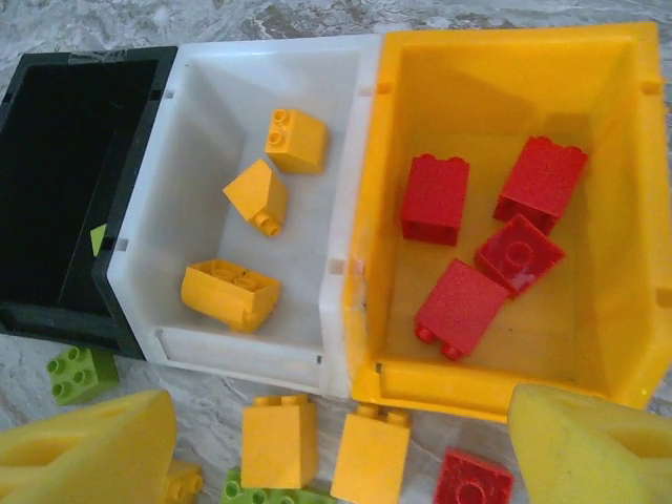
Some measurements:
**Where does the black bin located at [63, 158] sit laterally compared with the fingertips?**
Left 19.8 cm.

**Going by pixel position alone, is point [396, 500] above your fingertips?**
No.

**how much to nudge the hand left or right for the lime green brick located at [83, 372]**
Left 15.9 cm.

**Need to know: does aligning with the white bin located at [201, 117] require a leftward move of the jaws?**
Yes.

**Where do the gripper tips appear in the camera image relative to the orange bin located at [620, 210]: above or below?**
Below.

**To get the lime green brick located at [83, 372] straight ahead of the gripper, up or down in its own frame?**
Down.

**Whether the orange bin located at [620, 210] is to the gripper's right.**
Yes.

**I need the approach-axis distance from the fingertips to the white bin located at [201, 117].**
Roughly 19.0 cm.

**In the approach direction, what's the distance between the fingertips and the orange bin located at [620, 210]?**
Roughly 9.6 cm.

